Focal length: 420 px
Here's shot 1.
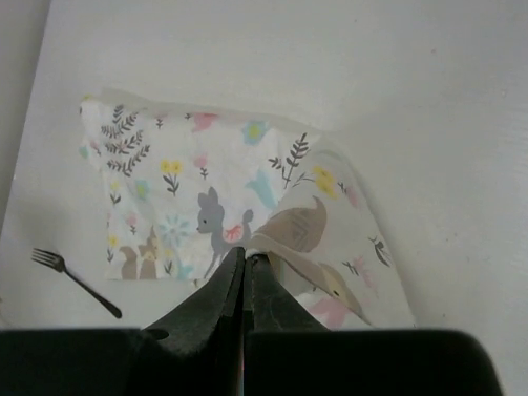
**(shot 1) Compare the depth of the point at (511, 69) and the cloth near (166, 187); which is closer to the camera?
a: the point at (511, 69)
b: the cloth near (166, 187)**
a

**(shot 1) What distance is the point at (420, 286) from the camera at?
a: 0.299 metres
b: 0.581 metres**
a

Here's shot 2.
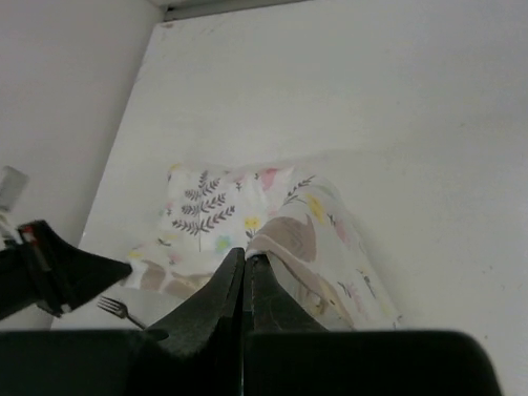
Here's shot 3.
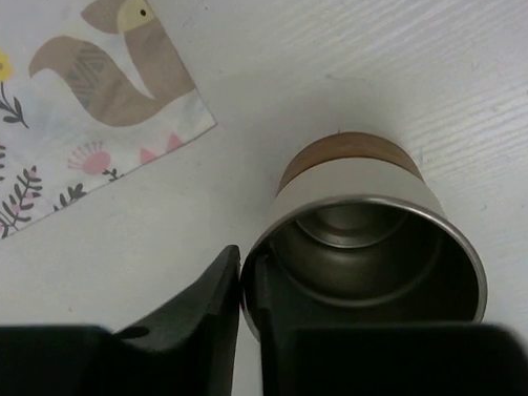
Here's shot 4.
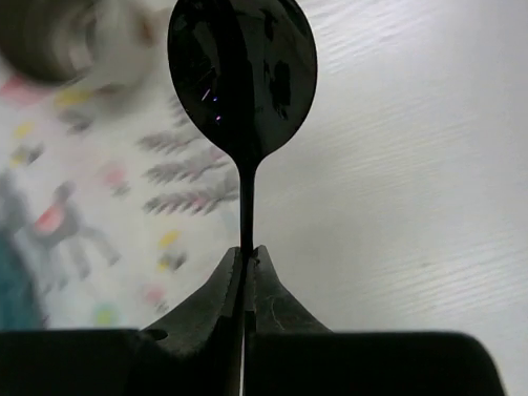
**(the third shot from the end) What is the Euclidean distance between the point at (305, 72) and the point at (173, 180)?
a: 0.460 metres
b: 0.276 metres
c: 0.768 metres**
b

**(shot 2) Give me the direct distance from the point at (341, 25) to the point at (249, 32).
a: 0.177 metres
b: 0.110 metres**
a

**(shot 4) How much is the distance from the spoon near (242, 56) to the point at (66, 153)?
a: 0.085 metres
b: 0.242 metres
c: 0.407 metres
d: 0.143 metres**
b

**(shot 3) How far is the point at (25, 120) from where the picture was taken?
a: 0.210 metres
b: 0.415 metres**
a

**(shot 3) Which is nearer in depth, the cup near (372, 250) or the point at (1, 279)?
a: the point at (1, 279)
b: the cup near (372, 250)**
b

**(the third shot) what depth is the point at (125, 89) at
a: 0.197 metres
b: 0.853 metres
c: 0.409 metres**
a

